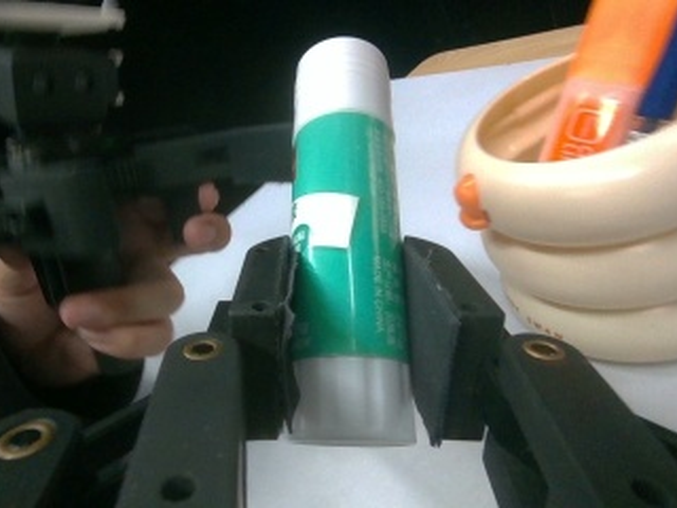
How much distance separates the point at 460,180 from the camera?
18.6 centimetres

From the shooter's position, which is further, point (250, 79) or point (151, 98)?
point (250, 79)

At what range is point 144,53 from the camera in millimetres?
986

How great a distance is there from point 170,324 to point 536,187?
175mm

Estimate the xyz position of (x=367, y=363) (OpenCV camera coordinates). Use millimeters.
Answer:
(5, 18, 78)

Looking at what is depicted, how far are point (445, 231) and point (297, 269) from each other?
25.0cm

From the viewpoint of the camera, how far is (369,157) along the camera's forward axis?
0.093 metres

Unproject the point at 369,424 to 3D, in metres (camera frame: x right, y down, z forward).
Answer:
(0.005, 0.028, 0.077)

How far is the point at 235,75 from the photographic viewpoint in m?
1.116

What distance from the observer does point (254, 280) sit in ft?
0.242

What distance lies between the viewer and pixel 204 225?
0.683 feet

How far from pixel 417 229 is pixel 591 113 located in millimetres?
166

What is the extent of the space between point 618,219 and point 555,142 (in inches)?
2.21

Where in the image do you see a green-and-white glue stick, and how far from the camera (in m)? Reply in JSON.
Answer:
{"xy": [348, 229], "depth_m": 0.084}

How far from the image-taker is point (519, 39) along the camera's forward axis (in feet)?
1.783

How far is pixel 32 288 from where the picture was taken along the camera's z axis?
0.221m

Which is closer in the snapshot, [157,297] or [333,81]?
[333,81]
